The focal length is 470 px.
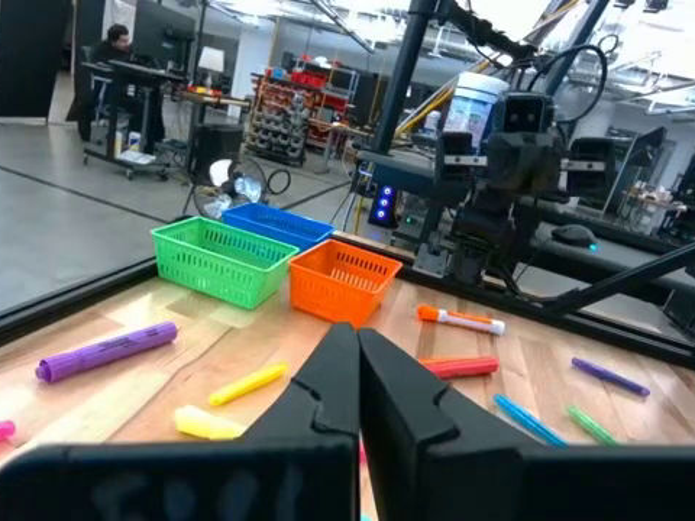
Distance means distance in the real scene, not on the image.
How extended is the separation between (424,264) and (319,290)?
202 mm

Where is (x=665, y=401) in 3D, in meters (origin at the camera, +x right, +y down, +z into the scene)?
(0.290, 0.129, 0.443)

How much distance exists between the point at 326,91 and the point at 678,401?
3251 mm

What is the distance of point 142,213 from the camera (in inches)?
93.66

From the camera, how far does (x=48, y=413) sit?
25.5cm

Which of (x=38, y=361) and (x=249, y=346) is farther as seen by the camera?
(x=249, y=346)

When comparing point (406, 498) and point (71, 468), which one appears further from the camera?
point (406, 498)

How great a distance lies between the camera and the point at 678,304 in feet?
2.355

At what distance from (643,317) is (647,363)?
0.138 m

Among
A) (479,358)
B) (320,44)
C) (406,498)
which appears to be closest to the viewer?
(406,498)

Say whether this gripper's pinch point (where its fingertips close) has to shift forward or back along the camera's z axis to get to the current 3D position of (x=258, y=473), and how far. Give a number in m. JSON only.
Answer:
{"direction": "back", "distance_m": 0.075}

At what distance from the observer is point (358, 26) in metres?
3.232

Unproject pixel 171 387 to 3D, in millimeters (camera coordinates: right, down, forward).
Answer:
(-115, 83, 299)

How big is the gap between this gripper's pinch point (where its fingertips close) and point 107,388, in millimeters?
239

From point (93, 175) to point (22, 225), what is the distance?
29.82 inches

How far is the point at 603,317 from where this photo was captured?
0.584 metres

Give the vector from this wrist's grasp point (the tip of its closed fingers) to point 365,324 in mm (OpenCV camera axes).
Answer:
(13, 39, 322)

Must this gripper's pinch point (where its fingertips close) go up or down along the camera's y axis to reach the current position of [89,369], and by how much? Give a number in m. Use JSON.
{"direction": "down", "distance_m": 0.051}

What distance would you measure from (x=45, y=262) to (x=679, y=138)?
3633mm

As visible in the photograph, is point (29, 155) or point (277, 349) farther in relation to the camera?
point (29, 155)

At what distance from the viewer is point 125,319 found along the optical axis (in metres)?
0.347

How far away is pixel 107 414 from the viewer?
10.45 inches

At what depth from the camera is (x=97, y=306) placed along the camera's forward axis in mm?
353

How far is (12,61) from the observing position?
111.43 inches

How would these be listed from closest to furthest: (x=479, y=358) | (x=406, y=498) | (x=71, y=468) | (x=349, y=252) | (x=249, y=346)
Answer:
(x=71, y=468) → (x=406, y=498) → (x=249, y=346) → (x=479, y=358) → (x=349, y=252)

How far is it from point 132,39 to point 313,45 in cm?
124.8

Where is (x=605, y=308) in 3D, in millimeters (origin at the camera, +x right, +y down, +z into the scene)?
(329, 62, 617)
